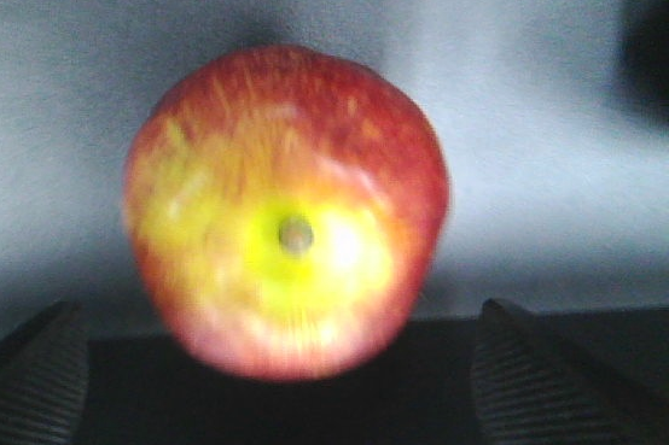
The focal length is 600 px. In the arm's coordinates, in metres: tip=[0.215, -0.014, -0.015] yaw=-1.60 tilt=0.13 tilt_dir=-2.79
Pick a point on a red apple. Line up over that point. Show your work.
Red apple: pixel (289, 216)
Where the gripper would land: (283, 348)
Gap right in the picture ≈ 0.000 m
Gap up in the picture ≈ 0.030 m
Picture right, in the arm's axes = (cos(yaw), sin(yaw)) = (cos(-1.60), sin(-1.60)) = (-0.029, -1.000)
Picture up, in the arm's axes = (-sin(yaw), cos(yaw)) = (1.000, -0.029)
Move = gap right * picture right + gap up * picture up = 0.000 * (-0.029, -1.000) + 0.030 * (1.000, -0.029) = (0.030, -0.001) m
Goal = tip + move = (0.215, -0.014) + (0.030, -0.001) = (0.245, -0.015) m
Distance to move = sqrt(0.030^2 + (-0.001)^2) = 0.030 m
Lined up before moving (within 0.02 m)? 0.030 >= 0.02, so no
